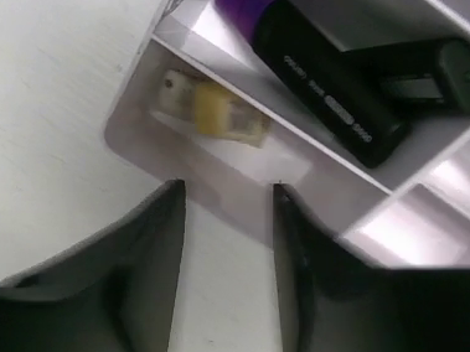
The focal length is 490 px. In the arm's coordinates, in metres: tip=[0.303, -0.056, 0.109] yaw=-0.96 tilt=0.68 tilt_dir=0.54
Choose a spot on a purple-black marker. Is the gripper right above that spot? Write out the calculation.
Purple-black marker: pixel (310, 78)
Where the gripper would land: (225, 141)
Offset right in the picture ≈ 0.032 m
Offset up in the picture ≈ 0.031 m
Picture right, in the arm's axes = (cos(yaw), sin(yaw)) = (cos(-0.96), sin(-0.96)) = (0.574, -0.819)
Picture up, in the arm's axes = (-sin(yaw), cos(yaw)) = (0.819, 0.574)
Move = offset right × picture right + offset up × picture up = 0.032 × (0.574, -0.819) + 0.031 × (0.819, 0.574) = (0.044, -0.008) m
Target = tip + move = (0.303, -0.056) + (0.044, -0.008) = (0.347, -0.064) m
Length of the move = √(0.044² + (-0.008)²) = 0.045 m
Lined up (within 0.02 m)? 0.045 ≥ 0.02, so no
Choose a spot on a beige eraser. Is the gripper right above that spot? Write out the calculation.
Beige eraser: pixel (215, 110)
Where the gripper would land: (225, 141)
Offset right in the picture ≈ -0.005 m
Offset up in the picture ≈ 0.014 m
Picture right, in the arm's axes = (cos(yaw), sin(yaw)) = (cos(-0.96), sin(-0.96)) = (0.574, -0.819)
Picture up, in the arm's axes = (-sin(yaw), cos(yaw)) = (0.819, 0.574)
Move = offset right × picture right + offset up × picture up = -0.005 × (0.574, -0.819) + 0.014 × (0.819, 0.574) = (0.009, 0.012) m
Target = tip + move = (0.303, -0.056) + (0.009, 0.012) = (0.312, -0.044) m
Length of the move = √(0.009² + 0.012²) = 0.015 m
Lined up (within 0.02 m)? 0.015 < 0.02, so yes
